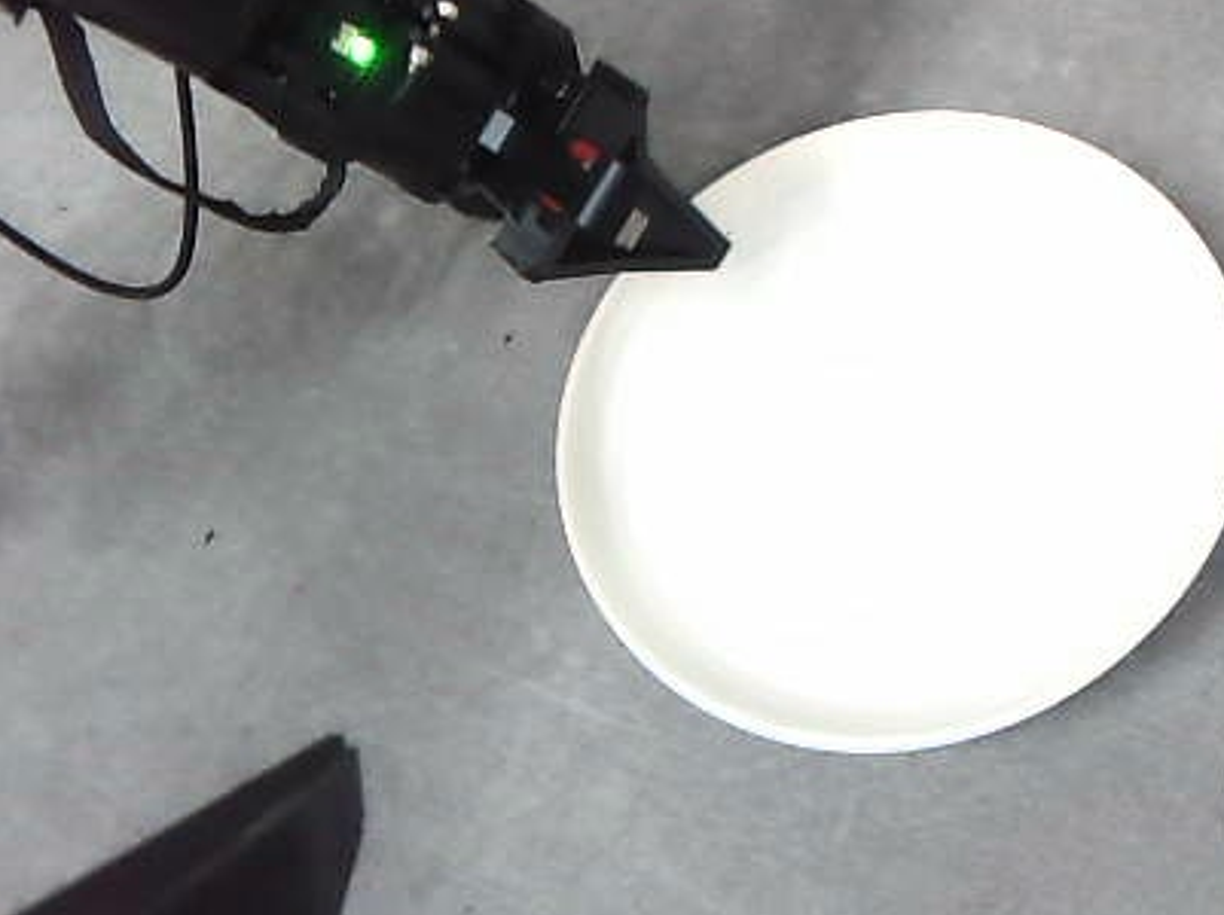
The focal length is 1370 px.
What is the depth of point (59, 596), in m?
0.48
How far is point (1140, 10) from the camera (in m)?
0.48
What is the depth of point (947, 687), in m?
0.39
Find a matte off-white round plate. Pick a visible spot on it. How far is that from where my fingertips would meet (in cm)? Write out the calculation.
Where the fingertips would meet: at (810, 777), depth ≈ 12.3 cm
Matte off-white round plate: at (901, 468), depth ≈ 42.0 cm
Ahead = object depth - fingertip depth = 42.0 - 12.3 = 29.7 cm
Right of the fingertips ≈ 3.0 cm
Down from the fingertips ≈ -2.3 cm
Straight-line distance = √(ahead² + right² + down²) = √(29.7² + 3.0² + (-2.3)²) = 29.9 cm
